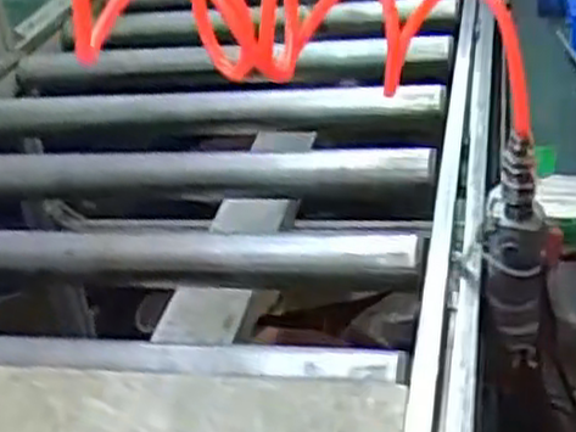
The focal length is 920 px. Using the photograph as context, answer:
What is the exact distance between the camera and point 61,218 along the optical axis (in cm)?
131.3

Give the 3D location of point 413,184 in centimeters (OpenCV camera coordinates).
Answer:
(12.3, -3.1, 89.5)

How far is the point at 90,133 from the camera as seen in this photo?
1.09m

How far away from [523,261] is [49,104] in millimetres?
648

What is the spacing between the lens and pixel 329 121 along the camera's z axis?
1040mm

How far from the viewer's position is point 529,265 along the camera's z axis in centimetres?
63.7

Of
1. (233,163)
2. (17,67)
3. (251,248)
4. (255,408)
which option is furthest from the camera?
(17,67)

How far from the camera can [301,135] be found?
106.0 cm

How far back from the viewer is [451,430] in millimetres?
565

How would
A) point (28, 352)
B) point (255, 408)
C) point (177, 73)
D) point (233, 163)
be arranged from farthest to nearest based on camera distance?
point (177, 73), point (233, 163), point (28, 352), point (255, 408)

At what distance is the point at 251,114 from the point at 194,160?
14.2 cm

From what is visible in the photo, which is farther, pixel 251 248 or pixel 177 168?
pixel 177 168

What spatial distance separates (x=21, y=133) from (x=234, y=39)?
2.088ft

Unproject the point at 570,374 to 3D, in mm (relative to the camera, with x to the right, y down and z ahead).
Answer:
(324, 181, 1058)

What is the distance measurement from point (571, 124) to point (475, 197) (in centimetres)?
15.8

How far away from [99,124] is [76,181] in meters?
0.11

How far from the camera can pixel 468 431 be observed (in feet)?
1.80

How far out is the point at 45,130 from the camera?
1.11 metres

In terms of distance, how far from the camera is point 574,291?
1.01 m

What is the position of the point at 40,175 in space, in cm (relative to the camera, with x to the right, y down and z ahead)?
(-26.9, -4.4, 99.9)

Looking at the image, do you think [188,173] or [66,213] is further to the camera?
[66,213]

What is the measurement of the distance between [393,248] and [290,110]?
1.059ft

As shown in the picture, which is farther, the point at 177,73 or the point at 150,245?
the point at 177,73
